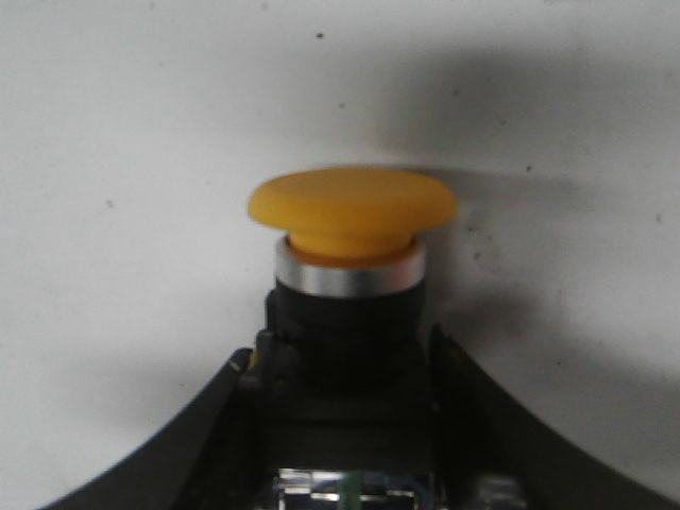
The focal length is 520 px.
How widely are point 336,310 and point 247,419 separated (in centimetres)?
2.5

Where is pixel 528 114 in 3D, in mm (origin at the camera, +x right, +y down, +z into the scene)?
(42, -28, 117)

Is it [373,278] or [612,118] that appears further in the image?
[612,118]

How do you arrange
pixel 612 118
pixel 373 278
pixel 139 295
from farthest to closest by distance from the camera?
1. pixel 139 295
2. pixel 612 118
3. pixel 373 278

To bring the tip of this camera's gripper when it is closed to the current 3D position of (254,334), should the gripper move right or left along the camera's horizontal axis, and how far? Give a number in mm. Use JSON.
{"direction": "left", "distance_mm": 24}

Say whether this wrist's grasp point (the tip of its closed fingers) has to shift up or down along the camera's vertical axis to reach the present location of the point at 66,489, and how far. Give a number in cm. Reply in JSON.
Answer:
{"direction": "down", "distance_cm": 3.9}

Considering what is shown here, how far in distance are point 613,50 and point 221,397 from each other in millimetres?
106

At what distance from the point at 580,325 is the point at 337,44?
8.7 centimetres

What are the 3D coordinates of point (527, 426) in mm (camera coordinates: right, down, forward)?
(28, 28, 79)

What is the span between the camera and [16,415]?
0.149 metres

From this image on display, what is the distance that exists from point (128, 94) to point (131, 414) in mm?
85

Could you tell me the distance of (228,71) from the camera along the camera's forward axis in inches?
4.85

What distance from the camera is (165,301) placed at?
0.448 ft

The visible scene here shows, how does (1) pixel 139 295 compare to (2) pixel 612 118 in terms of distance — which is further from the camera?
(1) pixel 139 295

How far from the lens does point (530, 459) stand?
0.230 ft

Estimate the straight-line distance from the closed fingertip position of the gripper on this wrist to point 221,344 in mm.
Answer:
39

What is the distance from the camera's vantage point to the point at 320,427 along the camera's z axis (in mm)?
93

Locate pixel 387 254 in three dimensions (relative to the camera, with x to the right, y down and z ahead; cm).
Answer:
(0.9, 0.2, 9.2)

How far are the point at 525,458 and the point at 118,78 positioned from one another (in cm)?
11.8

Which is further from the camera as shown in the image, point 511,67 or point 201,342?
point 201,342

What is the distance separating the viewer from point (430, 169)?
0.122 metres

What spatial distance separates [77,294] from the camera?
14.0 centimetres

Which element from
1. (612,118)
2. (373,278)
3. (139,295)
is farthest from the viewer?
(139,295)

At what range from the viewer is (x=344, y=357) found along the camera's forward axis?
0.092m

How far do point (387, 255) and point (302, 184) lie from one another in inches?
0.86

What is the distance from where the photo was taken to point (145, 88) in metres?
0.127

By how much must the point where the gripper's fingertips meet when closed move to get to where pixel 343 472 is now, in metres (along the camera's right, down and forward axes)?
(-0.002, 0.010, -0.021)
